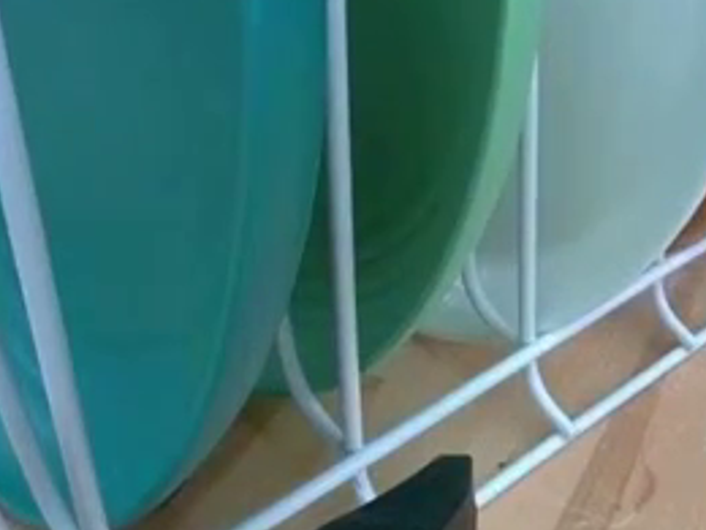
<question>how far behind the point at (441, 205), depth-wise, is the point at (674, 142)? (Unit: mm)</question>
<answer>41 mm</answer>
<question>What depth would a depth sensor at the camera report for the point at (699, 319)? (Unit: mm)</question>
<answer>336 mm</answer>
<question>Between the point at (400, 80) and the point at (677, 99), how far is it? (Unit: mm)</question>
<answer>89 mm</answer>
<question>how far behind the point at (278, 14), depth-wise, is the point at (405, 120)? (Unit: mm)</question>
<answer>45 mm</answer>
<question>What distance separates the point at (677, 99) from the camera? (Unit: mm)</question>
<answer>234 mm</answer>
